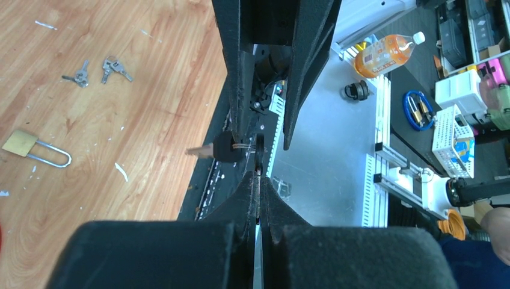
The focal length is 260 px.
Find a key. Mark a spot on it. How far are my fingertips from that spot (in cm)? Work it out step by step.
Where the fingertips would meet: at (258, 179), depth ≈ 14.9 cm
Key: at (117, 67), depth ≈ 43.5 cm
Forward = object depth - fingertip depth = 43.5 - 14.9 = 28.6 cm
Right of the fingertips ≈ -23.9 cm
Down from the fingertips ≈ -15.3 cm
Straight-line distance = sqrt(forward^2 + right^2 + down^2) = sqrt(28.6^2 + (-23.9)^2 + (-15.3)^2) = 40.3 cm
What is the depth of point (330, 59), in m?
0.811
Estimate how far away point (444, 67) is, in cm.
396.9
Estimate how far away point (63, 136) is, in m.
0.376
